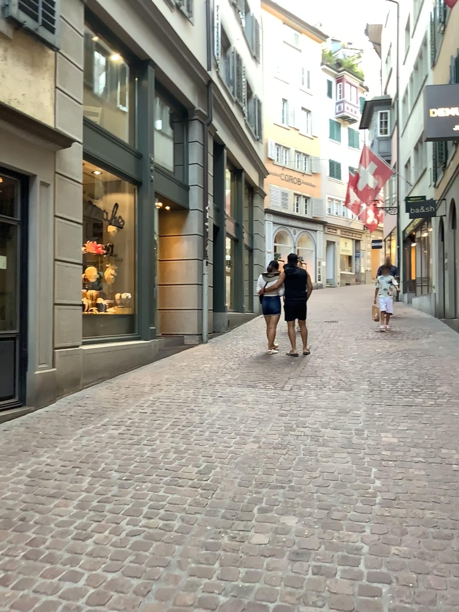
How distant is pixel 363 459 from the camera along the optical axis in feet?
11.6

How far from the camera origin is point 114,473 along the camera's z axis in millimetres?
3381

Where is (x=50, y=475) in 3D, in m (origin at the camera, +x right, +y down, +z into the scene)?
(-1.17, 1.16, 3.36)

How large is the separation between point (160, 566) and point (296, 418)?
243cm

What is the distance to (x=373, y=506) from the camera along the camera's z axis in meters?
2.82

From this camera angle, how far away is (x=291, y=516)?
2742mm

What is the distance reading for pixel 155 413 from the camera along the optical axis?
15.6ft

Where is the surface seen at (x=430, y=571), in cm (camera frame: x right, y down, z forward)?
(88, 119, 223)

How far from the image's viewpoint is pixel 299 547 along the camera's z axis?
243cm

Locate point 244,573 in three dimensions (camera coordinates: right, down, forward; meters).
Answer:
(0.07, 1.21, 2.24)

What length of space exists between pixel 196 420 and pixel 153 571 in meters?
2.27

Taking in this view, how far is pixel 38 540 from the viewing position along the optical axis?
255 cm

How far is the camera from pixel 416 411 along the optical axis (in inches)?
183

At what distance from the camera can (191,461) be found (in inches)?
141
